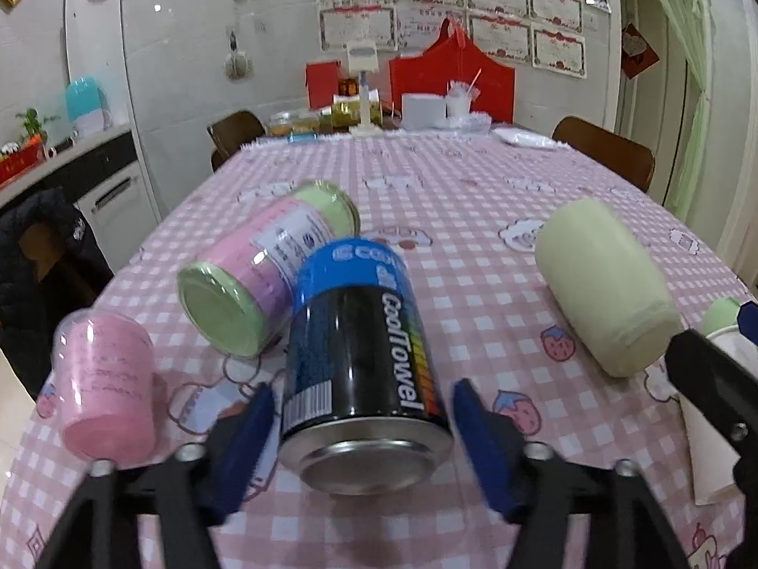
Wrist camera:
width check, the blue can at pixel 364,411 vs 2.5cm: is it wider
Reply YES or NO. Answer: YES.
